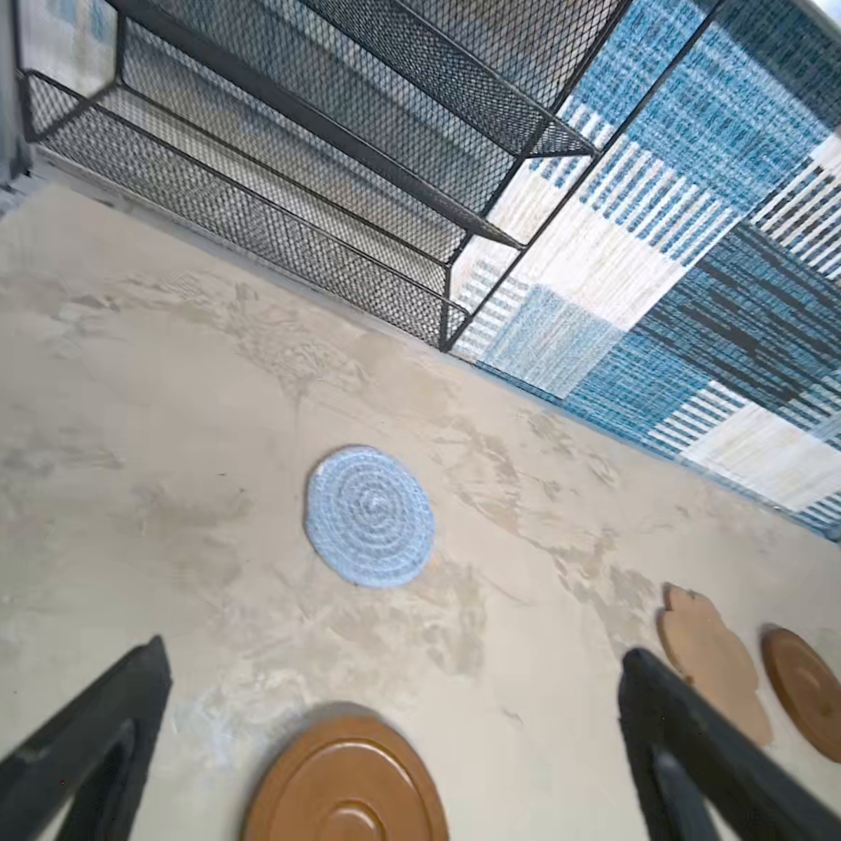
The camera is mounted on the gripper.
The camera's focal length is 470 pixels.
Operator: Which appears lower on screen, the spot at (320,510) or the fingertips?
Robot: The fingertips
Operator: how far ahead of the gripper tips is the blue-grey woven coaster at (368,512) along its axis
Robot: 21.9 centimetres
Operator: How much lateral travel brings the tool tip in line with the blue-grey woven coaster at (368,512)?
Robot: Left 1.4 centimetres
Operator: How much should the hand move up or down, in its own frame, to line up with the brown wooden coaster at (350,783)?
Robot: Down 18.7 centimetres
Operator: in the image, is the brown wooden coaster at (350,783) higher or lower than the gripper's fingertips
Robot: Lower
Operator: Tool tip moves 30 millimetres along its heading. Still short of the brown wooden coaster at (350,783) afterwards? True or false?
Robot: True
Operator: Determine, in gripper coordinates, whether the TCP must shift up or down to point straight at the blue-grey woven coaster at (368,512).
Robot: Down
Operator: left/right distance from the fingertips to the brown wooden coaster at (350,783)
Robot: Left 2.0 centimetres
